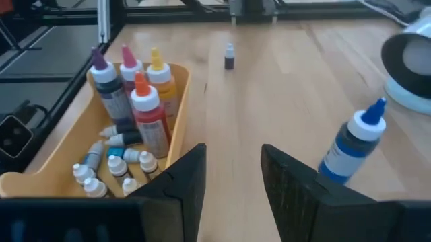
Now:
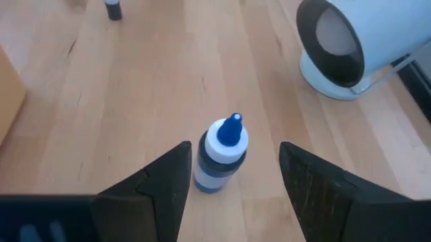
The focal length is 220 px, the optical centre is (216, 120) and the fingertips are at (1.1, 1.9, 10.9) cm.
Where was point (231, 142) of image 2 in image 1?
[373, 122]
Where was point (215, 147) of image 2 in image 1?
[361, 126]
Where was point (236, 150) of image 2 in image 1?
[377, 128]
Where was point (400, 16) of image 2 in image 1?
out of view
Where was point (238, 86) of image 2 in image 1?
[335, 108]
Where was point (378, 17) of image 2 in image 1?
out of view
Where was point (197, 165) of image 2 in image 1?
[336, 147]
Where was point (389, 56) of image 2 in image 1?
out of view
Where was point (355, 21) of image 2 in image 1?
out of view
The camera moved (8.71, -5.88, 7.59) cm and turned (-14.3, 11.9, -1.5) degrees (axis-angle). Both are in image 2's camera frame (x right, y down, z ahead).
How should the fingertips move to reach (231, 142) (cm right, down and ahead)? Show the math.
Match in image 1: (373, 122)
Lens distortion: small
Without the rotation = (373, 122) rotated by (14.3, -11.9, 1.5) degrees = (316, 72)
Disparity in x = 316 - 231 = 85 px
Pixels from centre = 316 - 216 = 100 px
Depth = (focal length * move right - pixels from centre * move ahead) / disparity = (220 * 8.71 - 100 * 7.59) / 85 = (1916.2 - 759) / 85 = 1157.2 / 85 = 13.6 cm
Right of the camera = (x - centre x) * depth / focal length = (231 - 216) * 13.6 / 220 = 0.9 cm
Down from the camera = (y - centre y) * depth / focal length = (142 - 120) * 13.6 / 220 = 1.4 cm
From the fingertips = (right, down, depth) - fingertips = (0.9, 1.4, 13.6) - (1.1, 1.9, 10.9) = (-0.2, -0.5, 2.7) cm
Would closing now pinch that exact spot? no
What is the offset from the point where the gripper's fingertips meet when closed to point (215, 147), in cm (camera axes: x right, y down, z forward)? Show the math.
Match in image 1: (361, 126)
Lens distortion: small
Without the rotation = (361, 126) rotated by (14.3, -11.9, 1.5) degrees = (305, 75)
Disparity in x = 305 - 215 = 90 px
Pixels from centre = 305 - 216 = 89 px
Depth = (focal length * move right - pixels from centre * move ahead) / disparity = (220 * 8.71 - 89 * 7.59) / 90 = (1916.2 - 675.51) / 90 = 1240.69 / 90 = 13.8 cm
Right of the camera = (x - centre x) * depth / focal length = (215 - 216) * 13.8 / 220 = -0.1 cm
Down from the camera = (y - centre y) * depth / focal length = (147 - 120) * 13.8 / 220 = 1.7 cm
From the fingertips = (right, down, depth) - fingertips = (-0.1, 1.7, 13.8) - (1.1, 1.9, 10.9) = (-1.2, -0.2, 2.9) cm
Would closing now pinch that exact spot? no
